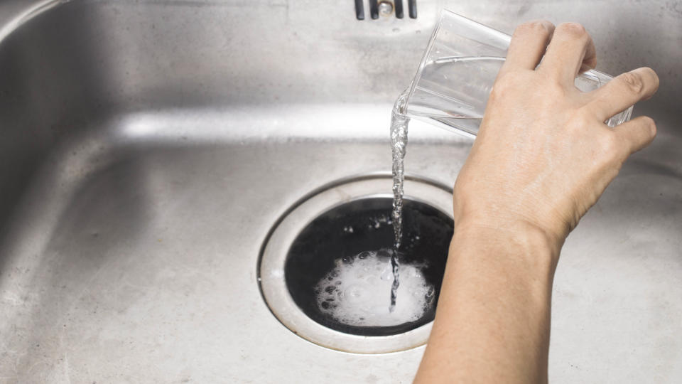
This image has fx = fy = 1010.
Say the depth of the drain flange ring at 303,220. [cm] 66.0 centimeters
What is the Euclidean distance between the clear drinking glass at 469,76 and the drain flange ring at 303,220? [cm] 15.8 centimeters
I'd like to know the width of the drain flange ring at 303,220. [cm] 11.5 centimeters
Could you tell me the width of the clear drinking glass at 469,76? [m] 0.063 meters
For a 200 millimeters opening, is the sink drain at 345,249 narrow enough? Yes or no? yes
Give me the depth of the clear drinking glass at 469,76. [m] 0.565 meters
